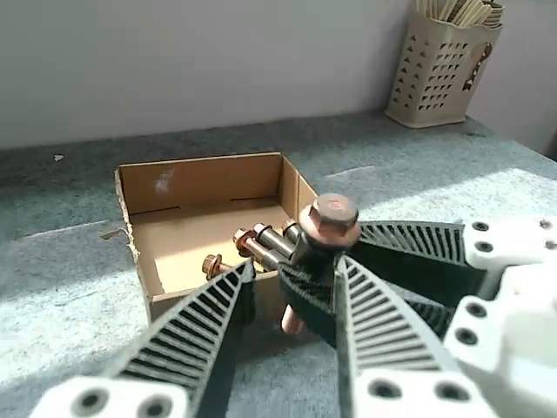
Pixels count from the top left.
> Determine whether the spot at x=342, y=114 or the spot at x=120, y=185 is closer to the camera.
spot at x=120, y=185
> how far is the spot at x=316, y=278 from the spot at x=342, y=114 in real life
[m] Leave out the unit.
0.507
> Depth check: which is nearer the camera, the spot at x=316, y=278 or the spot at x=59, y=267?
spot at x=316, y=278
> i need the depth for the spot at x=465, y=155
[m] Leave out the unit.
0.548
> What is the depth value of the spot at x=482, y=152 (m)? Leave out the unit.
0.564
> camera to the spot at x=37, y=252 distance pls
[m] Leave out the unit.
0.306
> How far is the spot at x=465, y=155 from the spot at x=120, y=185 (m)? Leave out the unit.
0.457
